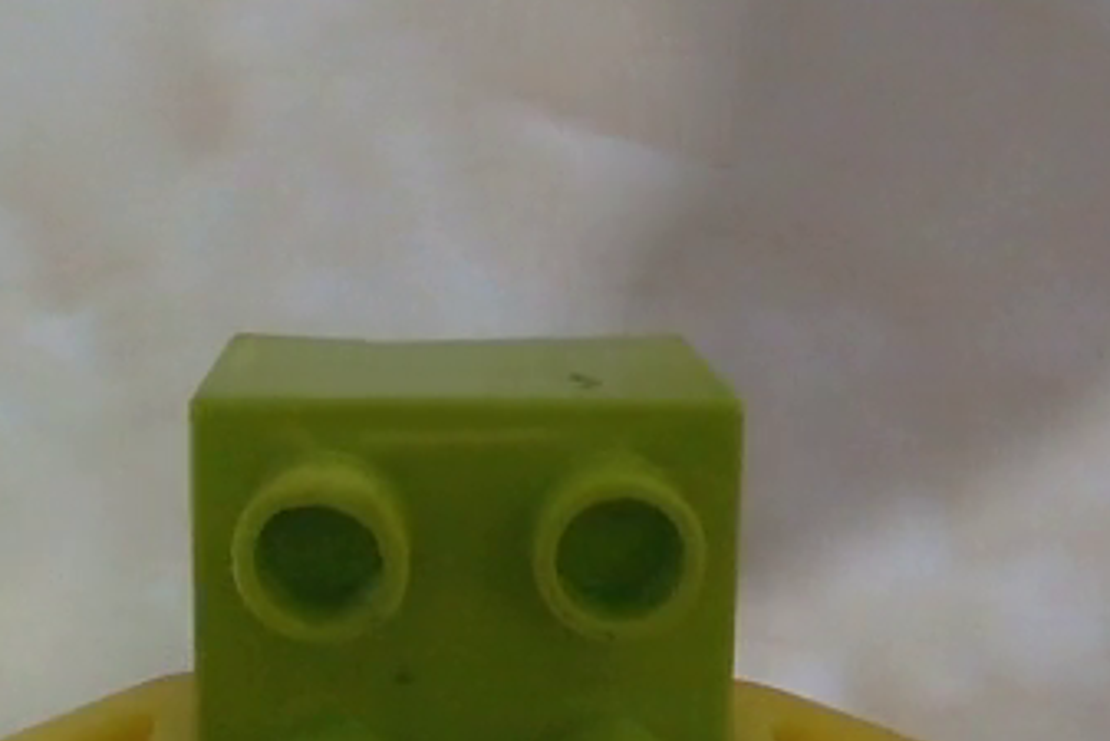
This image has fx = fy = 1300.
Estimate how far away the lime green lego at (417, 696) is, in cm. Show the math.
Actual span ≈ 3.0 cm
Edge pixels: (199, 696), (729, 696)
Apparent span = 729 − 199 = 530 px
Depth = focal length × actual span ÷ apparent span = 1300 × 3.0 ÷ 530 = 7.4 cm
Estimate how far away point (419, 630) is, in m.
0.073
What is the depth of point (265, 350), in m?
0.084
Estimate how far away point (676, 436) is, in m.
0.072
